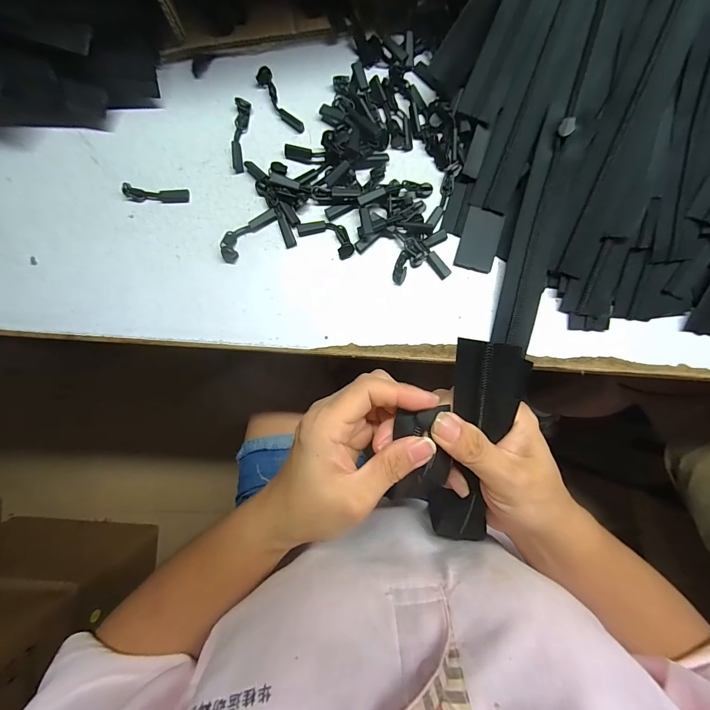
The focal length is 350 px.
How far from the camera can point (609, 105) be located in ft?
0.782

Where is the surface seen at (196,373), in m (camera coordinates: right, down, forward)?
(-0.641, 0.075, 1.401)

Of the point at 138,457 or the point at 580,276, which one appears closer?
the point at 580,276

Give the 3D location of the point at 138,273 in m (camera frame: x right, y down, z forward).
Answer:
(-0.182, -0.069, 0.293)

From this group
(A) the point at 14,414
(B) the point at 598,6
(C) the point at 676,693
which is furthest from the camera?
(A) the point at 14,414

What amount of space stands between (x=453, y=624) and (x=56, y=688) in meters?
0.231

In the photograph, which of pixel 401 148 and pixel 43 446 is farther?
pixel 43 446

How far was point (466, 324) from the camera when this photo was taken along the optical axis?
282 millimetres

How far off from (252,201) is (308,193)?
0.160 ft

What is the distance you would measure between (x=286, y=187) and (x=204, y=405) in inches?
51.94

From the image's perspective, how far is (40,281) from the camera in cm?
29.6

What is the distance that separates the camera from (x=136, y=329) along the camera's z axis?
0.949 ft

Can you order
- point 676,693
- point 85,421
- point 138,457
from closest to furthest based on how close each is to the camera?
point 676,693, point 85,421, point 138,457

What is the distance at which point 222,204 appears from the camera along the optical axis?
29.6 cm

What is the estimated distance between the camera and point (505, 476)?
0.184 m

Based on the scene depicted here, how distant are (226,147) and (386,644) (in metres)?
0.369

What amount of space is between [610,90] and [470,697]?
0.371m

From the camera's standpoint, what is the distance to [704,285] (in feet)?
0.876

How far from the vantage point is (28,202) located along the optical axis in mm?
301

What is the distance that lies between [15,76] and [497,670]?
50.1 cm

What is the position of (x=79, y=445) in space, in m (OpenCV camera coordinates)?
(-0.926, 0.305, 1.168)

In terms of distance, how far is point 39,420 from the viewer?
105.4 centimetres

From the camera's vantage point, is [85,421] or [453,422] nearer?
[453,422]
